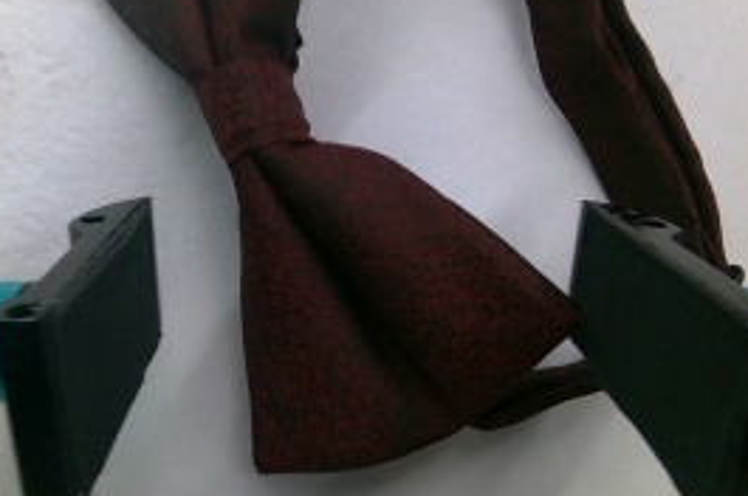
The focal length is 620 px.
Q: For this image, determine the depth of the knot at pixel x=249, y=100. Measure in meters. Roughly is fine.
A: 0.09 m or so.
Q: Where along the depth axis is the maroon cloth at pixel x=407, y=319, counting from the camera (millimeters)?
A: 83 mm or so.
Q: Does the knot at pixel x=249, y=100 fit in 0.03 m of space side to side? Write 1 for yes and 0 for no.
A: 1
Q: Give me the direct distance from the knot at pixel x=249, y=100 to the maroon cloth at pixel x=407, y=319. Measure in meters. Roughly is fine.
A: Around 0.04 m, point to point.
